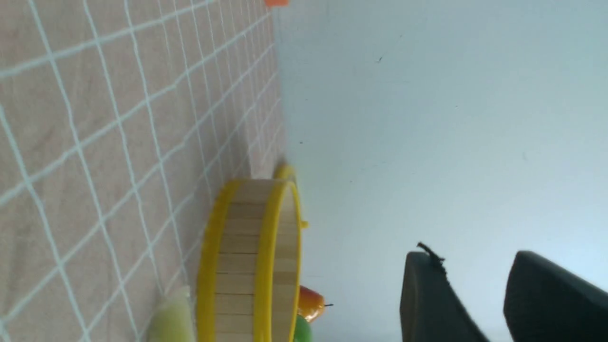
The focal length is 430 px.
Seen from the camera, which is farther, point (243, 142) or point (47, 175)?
point (243, 142)

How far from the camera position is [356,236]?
34.52 inches

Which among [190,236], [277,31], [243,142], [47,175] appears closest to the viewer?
[47,175]

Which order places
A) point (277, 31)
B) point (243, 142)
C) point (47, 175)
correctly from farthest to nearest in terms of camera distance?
1. point (277, 31)
2. point (243, 142)
3. point (47, 175)

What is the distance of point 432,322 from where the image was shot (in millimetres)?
85

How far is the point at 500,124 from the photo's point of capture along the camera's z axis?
0.746 m

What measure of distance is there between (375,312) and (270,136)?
1.569 ft

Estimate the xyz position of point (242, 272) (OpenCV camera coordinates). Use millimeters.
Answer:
(-60, 89, 398)

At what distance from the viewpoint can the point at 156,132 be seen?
0.335 metres

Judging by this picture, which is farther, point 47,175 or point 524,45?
point 524,45

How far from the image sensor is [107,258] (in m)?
0.277

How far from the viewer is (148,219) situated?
0.326 meters

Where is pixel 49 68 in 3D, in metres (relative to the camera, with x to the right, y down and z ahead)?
(-0.131, -0.055, 0.219)

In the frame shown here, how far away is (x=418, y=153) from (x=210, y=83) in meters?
0.457

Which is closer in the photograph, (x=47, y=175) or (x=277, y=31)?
(x=47, y=175)

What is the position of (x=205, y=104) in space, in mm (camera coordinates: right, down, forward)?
(-104, -74, 441)

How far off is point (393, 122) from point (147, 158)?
1.756ft

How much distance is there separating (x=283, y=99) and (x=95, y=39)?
1.761 ft

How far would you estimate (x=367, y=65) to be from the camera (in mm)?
739

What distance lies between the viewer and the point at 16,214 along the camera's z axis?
20.3 cm

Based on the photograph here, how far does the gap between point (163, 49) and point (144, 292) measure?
19.1 cm

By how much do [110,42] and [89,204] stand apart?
102 mm

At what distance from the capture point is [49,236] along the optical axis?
0.738 feet
